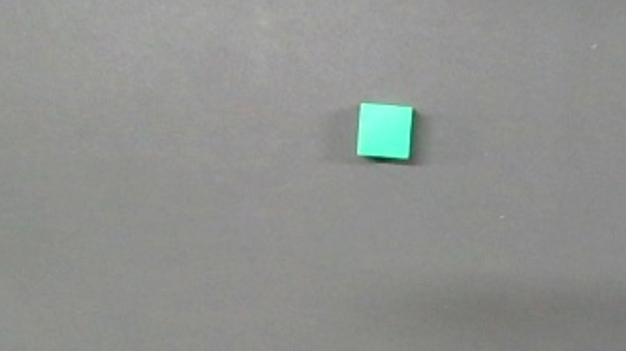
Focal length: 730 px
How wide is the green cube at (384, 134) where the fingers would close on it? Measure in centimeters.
~3.8 centimeters
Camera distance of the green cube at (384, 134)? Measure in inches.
~19.6 inches
